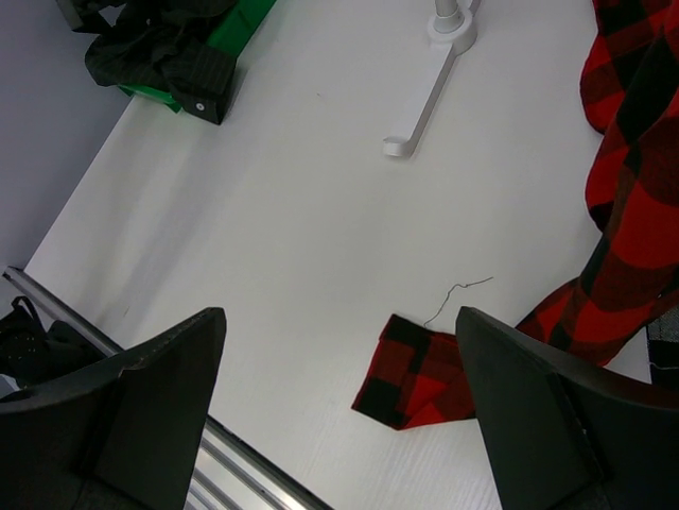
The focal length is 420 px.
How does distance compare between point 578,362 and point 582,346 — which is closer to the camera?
point 578,362

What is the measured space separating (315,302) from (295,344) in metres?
0.051

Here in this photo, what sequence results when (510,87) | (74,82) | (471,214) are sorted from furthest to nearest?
(74,82), (510,87), (471,214)

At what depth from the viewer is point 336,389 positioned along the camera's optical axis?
16.60 inches

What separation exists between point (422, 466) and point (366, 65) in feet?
1.606

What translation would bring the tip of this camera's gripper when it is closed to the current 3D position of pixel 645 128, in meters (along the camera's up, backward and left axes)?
(0.086, -0.059, -0.155)

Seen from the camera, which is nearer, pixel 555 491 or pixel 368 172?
pixel 555 491

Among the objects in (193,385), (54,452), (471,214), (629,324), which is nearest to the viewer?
(54,452)

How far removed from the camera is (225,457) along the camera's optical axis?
1.453 feet

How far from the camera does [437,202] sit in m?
0.450

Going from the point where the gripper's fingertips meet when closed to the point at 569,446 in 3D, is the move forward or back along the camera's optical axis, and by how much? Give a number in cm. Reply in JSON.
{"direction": "back", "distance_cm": 7.3}

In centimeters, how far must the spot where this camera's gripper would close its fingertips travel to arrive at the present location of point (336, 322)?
30.2

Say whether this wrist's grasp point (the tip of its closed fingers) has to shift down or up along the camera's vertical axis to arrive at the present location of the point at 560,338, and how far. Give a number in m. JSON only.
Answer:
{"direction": "down", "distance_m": 0.033}

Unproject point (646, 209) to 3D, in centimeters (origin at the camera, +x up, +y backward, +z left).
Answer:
(2.1, -17.7, -13.0)

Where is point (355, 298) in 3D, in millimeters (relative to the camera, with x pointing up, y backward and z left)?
(-41, -449, -13)

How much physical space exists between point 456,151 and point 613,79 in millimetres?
163

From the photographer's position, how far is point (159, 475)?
0.098m

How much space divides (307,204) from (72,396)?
456mm

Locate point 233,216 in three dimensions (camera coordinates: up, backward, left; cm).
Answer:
(5.8, -55.9, 14.8)

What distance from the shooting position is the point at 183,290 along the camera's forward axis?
54.9 centimetres

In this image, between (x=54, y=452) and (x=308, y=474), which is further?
(x=308, y=474)

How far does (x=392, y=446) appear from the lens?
1.255 ft

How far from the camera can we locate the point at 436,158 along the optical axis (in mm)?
470

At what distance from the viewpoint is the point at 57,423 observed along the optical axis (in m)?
0.064

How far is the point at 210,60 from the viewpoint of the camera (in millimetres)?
608

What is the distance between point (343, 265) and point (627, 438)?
41.1 cm

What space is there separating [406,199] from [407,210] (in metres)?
0.015
